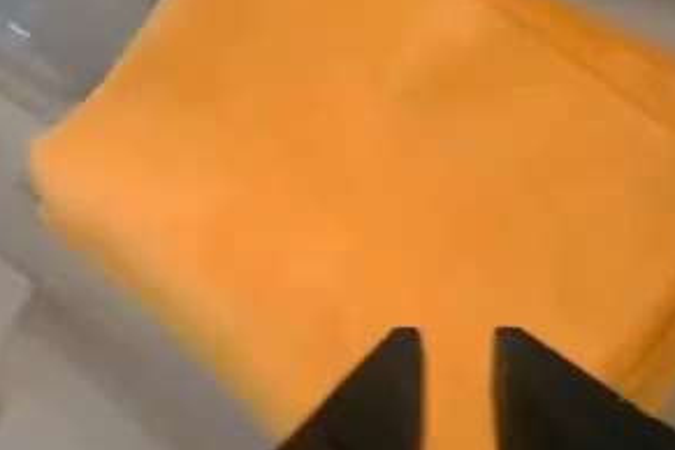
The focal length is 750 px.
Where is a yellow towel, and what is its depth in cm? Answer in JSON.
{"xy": [379, 149], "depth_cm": 23.4}
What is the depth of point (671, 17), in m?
0.305
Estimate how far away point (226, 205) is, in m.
0.240
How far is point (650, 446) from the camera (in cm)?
7.0
